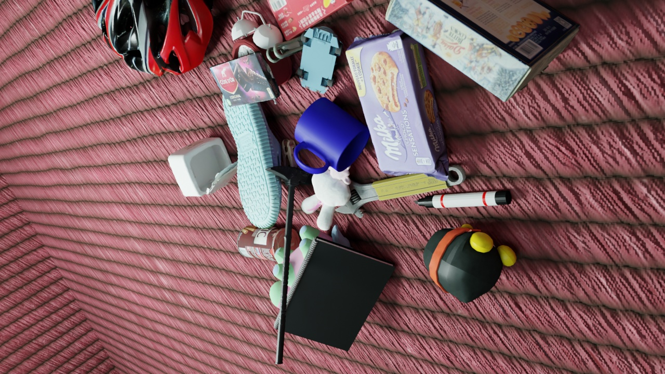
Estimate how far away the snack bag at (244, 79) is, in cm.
75.6
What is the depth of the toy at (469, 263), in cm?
67.1
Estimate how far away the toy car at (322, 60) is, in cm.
69.4
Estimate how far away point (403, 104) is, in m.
0.60
